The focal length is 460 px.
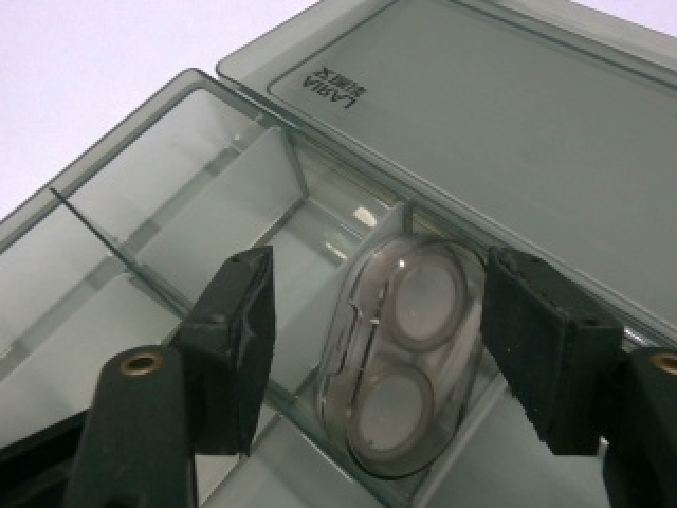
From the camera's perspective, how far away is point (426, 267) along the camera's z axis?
0.119 metres

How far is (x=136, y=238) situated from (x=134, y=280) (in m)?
0.060

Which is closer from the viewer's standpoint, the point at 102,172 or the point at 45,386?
the point at 45,386

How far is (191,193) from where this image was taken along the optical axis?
0.626 ft

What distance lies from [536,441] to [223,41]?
0.224 meters

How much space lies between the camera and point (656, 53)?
0.608ft

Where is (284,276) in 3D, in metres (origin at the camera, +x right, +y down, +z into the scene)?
(-0.020, 0.008, 0.168)

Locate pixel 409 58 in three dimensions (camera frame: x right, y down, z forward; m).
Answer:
(0.032, -0.087, 0.204)

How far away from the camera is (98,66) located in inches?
9.32

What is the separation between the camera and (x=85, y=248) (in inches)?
6.78

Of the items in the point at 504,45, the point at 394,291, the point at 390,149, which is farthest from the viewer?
the point at 504,45

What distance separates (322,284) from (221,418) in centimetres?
10.2

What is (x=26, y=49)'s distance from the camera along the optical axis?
0.251 m

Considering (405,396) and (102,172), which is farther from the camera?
(102,172)

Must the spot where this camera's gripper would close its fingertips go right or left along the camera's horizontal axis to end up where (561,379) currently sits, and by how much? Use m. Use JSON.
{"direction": "right", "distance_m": 0.021}

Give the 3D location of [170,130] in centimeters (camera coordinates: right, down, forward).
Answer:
(-6.2, -4.5, 16.9)

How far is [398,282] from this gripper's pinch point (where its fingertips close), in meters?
0.007

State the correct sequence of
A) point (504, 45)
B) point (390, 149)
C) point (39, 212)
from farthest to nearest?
point (504, 45), point (390, 149), point (39, 212)

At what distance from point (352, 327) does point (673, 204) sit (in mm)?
125

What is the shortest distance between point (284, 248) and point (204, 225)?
36 mm

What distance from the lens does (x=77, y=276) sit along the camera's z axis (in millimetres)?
176

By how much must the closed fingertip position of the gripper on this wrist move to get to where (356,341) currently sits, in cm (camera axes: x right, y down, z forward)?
(-0.5, 1.6, 0.4)

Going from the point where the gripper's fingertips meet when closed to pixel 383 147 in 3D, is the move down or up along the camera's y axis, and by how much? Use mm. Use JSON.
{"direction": "up", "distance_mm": 48}

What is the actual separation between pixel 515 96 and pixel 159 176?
146mm

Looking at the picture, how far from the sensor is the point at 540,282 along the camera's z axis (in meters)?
0.074

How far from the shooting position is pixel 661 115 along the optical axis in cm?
17.5

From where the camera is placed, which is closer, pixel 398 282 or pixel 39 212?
pixel 398 282
